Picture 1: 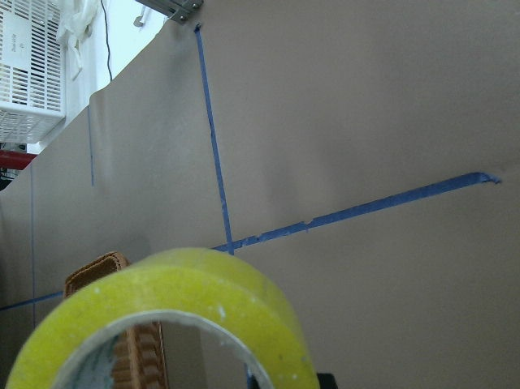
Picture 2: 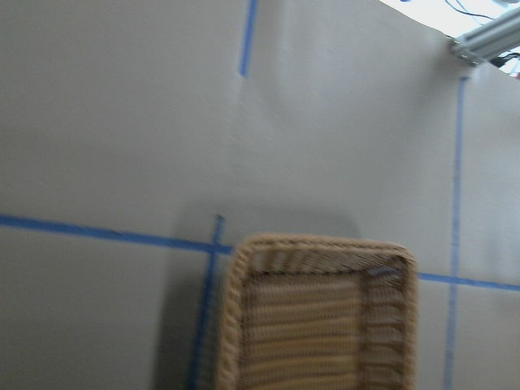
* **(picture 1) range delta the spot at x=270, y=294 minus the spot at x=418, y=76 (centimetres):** -22.6
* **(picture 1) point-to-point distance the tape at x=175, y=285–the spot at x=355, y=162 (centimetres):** 32.0
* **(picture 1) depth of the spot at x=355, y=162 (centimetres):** 39.8
